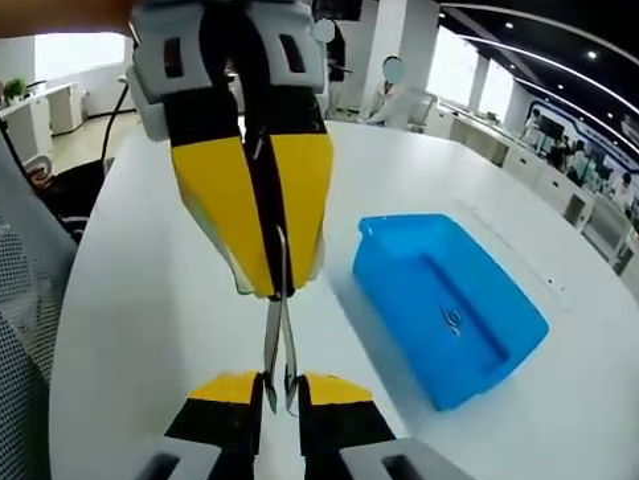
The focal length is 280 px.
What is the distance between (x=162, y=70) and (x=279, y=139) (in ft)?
0.161

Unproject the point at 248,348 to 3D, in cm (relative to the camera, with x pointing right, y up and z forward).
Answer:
(-4.7, -7.4, 17.5)

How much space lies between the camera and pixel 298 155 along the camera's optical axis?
83 millimetres

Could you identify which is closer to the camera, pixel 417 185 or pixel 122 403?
pixel 122 403

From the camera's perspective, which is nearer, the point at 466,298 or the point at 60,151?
the point at 466,298

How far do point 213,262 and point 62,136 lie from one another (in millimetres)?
4134

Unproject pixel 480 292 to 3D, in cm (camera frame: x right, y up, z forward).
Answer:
(16.2, -5.0, 24.2)

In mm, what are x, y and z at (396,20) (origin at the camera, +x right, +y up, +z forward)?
(1238, 3157, 3027)

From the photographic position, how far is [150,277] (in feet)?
0.661

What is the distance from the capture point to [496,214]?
47.8 centimetres

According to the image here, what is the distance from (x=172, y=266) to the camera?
21.7 cm

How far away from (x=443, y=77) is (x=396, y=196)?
507.5cm

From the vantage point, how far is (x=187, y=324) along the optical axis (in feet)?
0.581

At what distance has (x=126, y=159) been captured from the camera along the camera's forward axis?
37.3cm

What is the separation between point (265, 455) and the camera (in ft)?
0.392

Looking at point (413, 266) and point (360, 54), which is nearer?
point (413, 266)

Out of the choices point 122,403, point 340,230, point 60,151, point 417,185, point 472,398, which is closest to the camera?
point 122,403

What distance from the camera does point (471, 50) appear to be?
12.816ft

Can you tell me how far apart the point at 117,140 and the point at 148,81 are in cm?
323.0

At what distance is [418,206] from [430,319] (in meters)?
0.270

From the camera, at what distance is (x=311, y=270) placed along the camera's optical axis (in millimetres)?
82

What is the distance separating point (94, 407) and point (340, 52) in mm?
2484

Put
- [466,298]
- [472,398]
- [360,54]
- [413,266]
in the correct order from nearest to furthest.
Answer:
[472,398]
[466,298]
[413,266]
[360,54]
